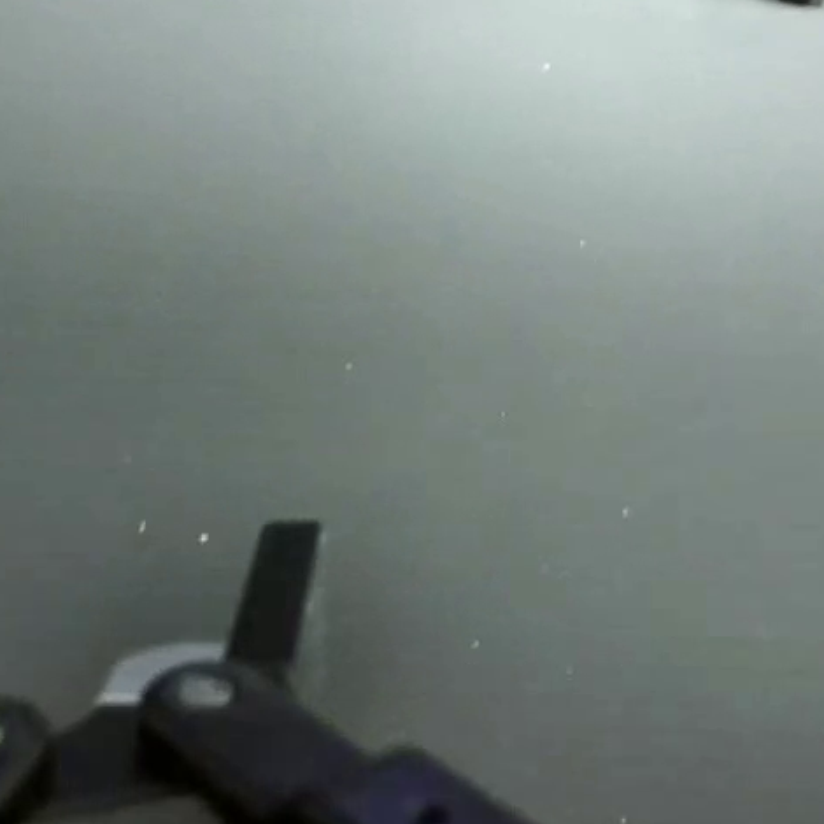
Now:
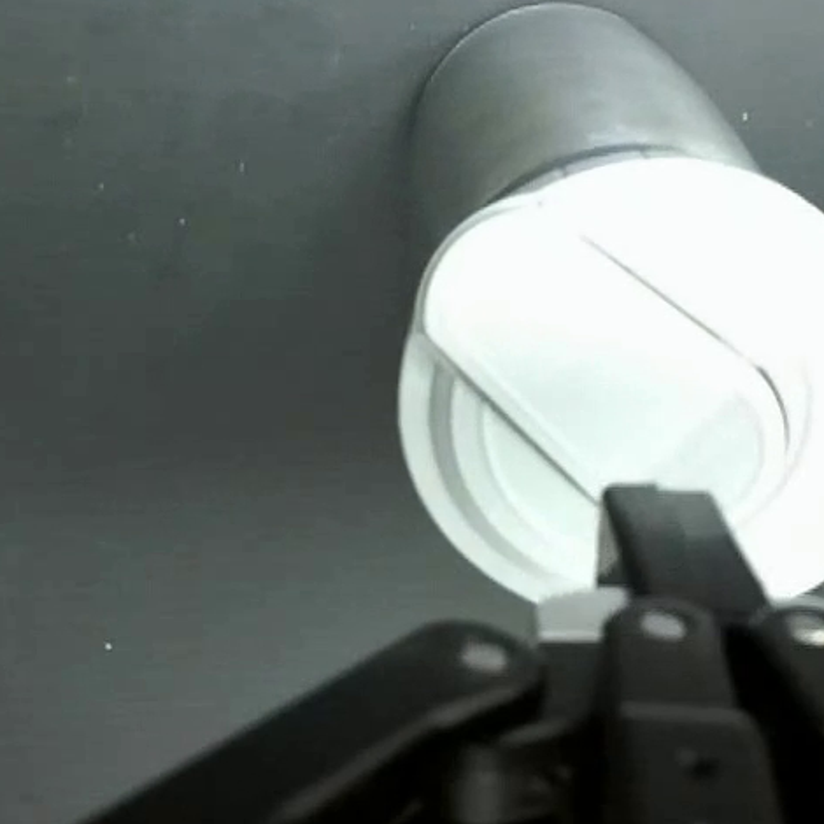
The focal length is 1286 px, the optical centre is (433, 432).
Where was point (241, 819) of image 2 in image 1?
on the gripper
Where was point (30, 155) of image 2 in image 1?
out of view
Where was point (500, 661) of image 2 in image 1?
on the gripper
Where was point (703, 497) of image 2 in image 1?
moved
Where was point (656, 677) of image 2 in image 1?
on the gripper
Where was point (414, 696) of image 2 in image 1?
on the gripper
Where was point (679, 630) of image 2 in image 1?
on the gripper
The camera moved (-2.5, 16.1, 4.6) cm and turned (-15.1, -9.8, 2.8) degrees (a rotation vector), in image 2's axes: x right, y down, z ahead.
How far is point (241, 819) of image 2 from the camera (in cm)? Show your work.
Match in image 1: it moves with the camera, so can't triangulate
Depth by eye ≈ 9.7 cm
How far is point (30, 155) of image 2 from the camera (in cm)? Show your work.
Match in image 1: out of view, so can't triangulate
Depth by eye ≈ 44.8 cm
